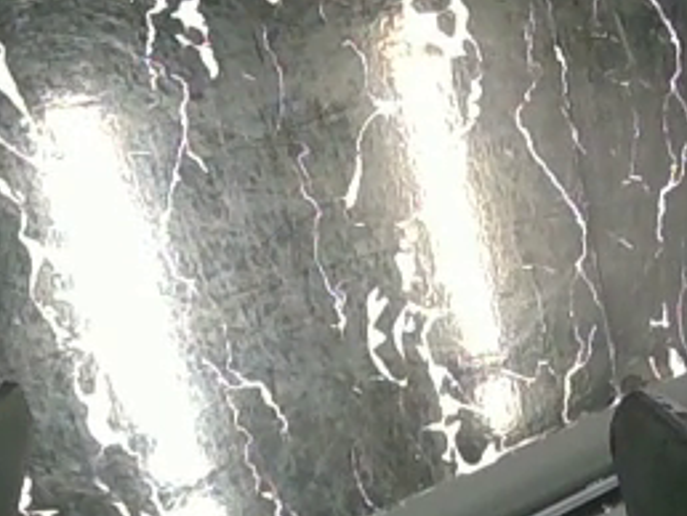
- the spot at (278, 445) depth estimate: 14.8 inches.
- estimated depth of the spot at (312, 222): 14.7 inches.
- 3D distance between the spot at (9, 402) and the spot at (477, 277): 11.1 inches.
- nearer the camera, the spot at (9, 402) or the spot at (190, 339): The spot at (9, 402).
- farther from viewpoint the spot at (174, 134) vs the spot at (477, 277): The spot at (477, 277).
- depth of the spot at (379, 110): 14.9 inches.
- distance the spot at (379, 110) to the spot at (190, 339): 4.2 inches.
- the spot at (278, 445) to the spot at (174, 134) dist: 4.6 inches.
